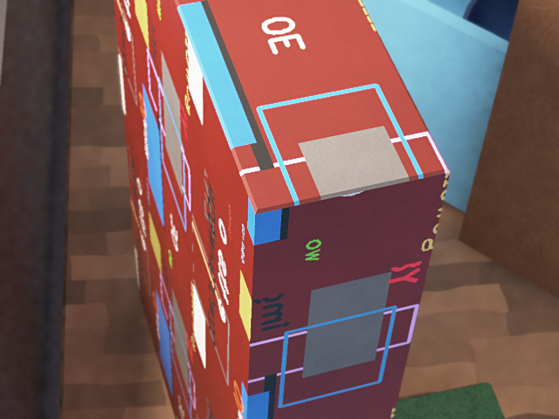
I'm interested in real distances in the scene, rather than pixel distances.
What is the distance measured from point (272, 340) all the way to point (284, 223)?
0.055 meters

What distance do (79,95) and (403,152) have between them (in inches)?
17.53

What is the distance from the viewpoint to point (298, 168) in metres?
0.315

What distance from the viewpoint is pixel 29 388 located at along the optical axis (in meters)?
0.565

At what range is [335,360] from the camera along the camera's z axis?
37.5 centimetres

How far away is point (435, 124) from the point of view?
64.7 cm

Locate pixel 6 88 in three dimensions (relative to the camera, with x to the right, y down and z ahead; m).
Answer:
(-0.118, -0.052, 0.528)

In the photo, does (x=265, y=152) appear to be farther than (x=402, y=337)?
No

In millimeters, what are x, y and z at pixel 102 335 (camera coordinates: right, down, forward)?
(-91, 65, 630)

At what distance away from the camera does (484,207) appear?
644 millimetres

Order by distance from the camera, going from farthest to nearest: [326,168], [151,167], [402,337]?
[151,167] → [402,337] → [326,168]

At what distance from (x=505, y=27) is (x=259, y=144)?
1.514ft

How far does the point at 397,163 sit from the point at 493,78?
0.295 meters

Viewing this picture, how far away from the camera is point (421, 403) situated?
0.580m

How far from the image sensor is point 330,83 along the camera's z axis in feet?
1.099

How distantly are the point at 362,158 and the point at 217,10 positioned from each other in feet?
0.223

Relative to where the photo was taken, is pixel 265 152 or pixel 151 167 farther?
pixel 151 167

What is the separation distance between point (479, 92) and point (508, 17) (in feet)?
0.516

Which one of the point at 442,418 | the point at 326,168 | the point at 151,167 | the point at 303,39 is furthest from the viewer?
the point at 442,418

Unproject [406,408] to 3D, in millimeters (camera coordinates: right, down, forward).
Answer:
(60, 94, 578)

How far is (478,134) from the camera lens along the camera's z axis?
63.1 cm

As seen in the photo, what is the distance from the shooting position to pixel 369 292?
351 millimetres

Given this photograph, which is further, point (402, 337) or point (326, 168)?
point (402, 337)
